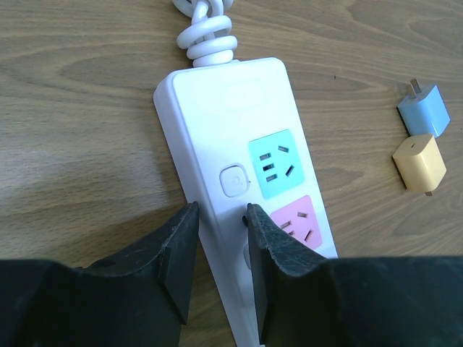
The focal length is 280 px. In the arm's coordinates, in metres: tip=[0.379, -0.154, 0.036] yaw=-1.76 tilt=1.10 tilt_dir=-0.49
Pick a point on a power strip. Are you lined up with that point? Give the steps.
Power strip: pixel (228, 116)
Going straight down, the gripper lands at: (222, 208)
Offset right in the image ≈ -0.001 m
Offset up in the image ≈ 0.048 m
Image right, in the arm's axes = (cos(yaw), sin(yaw)) = (cos(-1.76), sin(-1.76)) = (-0.188, -0.982)
Image up, in the arm's axes = (-sin(yaw), cos(yaw)) = (0.982, -0.188)
Move = offset right × image right + offset up × image up = -0.001 × (-0.188, -0.982) + 0.048 × (0.982, -0.188) = (0.047, -0.008) m
New position = tip + move = (0.379, -0.154) + (0.047, -0.008) = (0.426, -0.162) m
Length of the move = √(0.047² + (-0.008)²) = 0.048 m
Lined up (within 0.02 m)? 0.048 ≥ 0.02, so no
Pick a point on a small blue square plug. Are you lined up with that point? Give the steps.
Small blue square plug: pixel (422, 108)
Going straight down, the gripper lands at: (222, 208)
Offset right in the image ≈ 0.216 m
Offset up in the image ≈ 0.096 m
Image right, in the arm's axes = (cos(yaw), sin(yaw)) = (cos(-1.76), sin(-1.76)) = (-0.188, -0.982)
Image up, in the arm's axes = (-sin(yaw), cos(yaw)) = (0.982, -0.188)
Move = offset right × image right + offset up × image up = 0.216 × (-0.188, -0.982) + 0.096 × (0.982, -0.188) = (0.054, -0.230) m
New position = tip + move = (0.379, -0.154) + (0.054, -0.230) = (0.433, -0.384) m
Length of the move = √(0.054² + (-0.230)²) = 0.236 m
Lined up (within 0.02 m)? 0.236 ≥ 0.02, so no
